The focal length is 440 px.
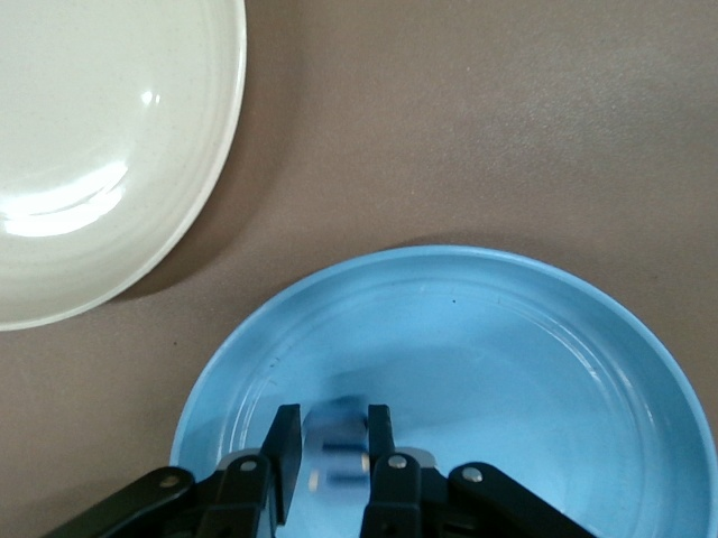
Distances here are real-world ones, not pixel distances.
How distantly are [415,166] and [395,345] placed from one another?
7.0 centimetres

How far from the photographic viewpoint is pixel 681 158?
0.16m

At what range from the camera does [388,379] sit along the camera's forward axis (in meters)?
0.17

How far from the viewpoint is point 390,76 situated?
16.2 centimetres

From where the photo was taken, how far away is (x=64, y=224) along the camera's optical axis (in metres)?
0.17

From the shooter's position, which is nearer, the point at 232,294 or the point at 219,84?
the point at 219,84

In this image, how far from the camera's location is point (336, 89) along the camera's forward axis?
6.45 inches

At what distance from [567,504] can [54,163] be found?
9.76 inches

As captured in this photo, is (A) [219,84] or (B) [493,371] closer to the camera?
(A) [219,84]

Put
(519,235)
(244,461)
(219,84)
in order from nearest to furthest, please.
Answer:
1. (244,461)
2. (219,84)
3. (519,235)

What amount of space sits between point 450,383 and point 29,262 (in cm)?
17.4

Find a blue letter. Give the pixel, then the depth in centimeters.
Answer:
(337, 451), 14.8 centimeters

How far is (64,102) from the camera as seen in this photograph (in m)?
0.17

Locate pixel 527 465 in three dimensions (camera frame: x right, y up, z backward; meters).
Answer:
(0.068, -0.080, -0.177)

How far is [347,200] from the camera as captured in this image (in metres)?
0.17

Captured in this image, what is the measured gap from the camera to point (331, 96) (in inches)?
6.47

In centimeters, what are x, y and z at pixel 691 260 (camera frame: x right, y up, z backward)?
(12.8, 0.4, -16.7)

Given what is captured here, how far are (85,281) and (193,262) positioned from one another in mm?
39
